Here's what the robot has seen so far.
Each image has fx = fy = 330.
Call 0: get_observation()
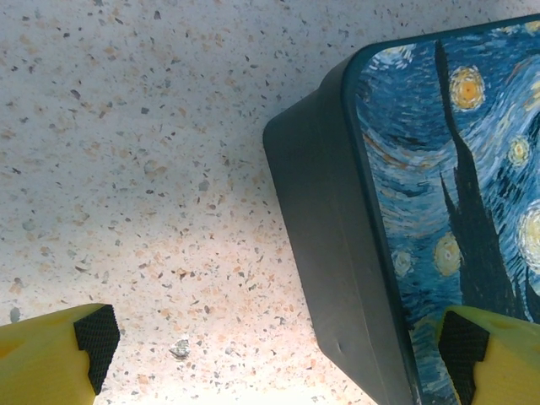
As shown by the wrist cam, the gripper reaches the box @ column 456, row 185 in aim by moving up.
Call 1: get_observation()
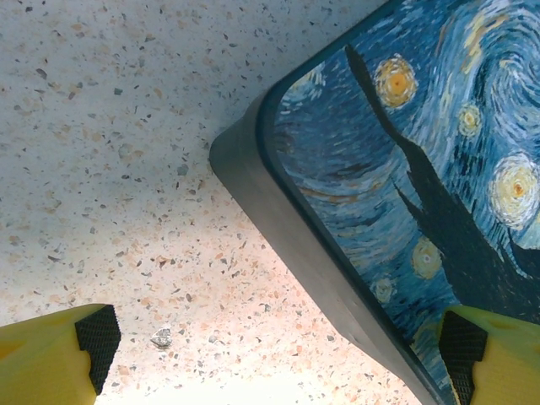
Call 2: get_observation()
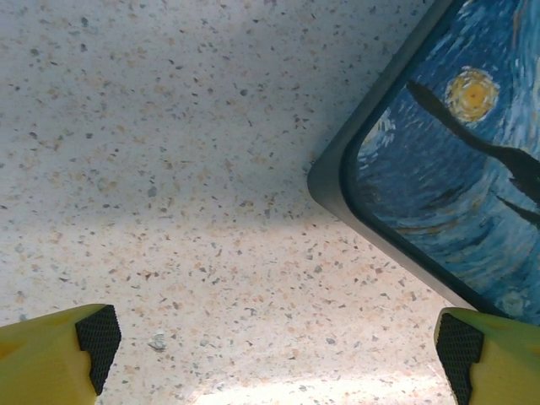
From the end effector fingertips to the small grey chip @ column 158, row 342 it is 3 inches.
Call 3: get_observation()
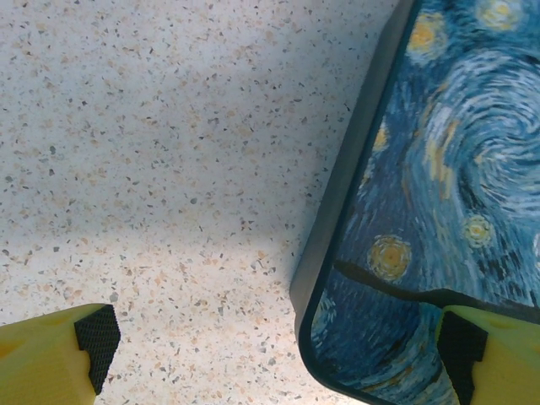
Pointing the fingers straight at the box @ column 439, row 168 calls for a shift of 2 inches to the right and 2 inches up.
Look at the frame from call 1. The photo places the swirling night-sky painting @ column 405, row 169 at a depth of 3 inches.
